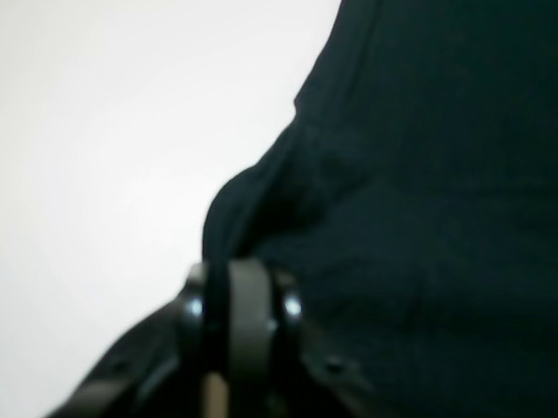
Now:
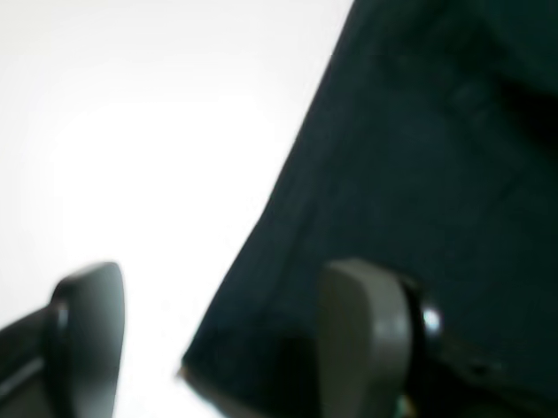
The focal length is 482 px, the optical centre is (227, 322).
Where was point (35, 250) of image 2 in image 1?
[203, 48]
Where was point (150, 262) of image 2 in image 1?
[274, 42]
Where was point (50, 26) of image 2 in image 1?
out of view
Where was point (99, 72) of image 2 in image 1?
out of view
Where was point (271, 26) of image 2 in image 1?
out of view
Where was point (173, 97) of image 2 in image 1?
out of view
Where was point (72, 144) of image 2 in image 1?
out of view
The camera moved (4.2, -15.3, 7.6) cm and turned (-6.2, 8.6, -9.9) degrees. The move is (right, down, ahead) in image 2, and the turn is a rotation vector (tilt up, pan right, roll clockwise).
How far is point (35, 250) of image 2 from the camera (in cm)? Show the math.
In image 1: (203, 48)
Lens distortion: small
Without the rotation = (203, 48) rotated by (6.2, -8.6, 9.9) degrees = (182, -36)
Parallax in y = -36 - 250 = -286 px
Pixels from centre = -36 - 322 = -358 px
Depth = (focal length * move down - pixels from centre * move ahead) / parallax = (482 * (-15.3) - (-358) * 7.6) / (-286) = (-7374.6 - (-2720.8)) / (-286) = -4653.8 / (-286) = 16.3 cm
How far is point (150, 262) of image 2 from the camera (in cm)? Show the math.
In image 1: (274, 42)
Lens distortion: small
Without the rotation = (274, 42) rotated by (6.2, -8.6, 9.9) degrees = (258, -22)
Parallax in y = -22 - 262 = -284 px
Pixels from centre = -22 - 322 = -344 px
Depth = (focal length * move down - pixels from centre * move ahead) / parallax = (482 * (-15.3) - (-344) * 7.6) / (-284) = (-7374.6 - (-2614.4)) / (-284) = -4760.2 / (-284) = 16.8 cm
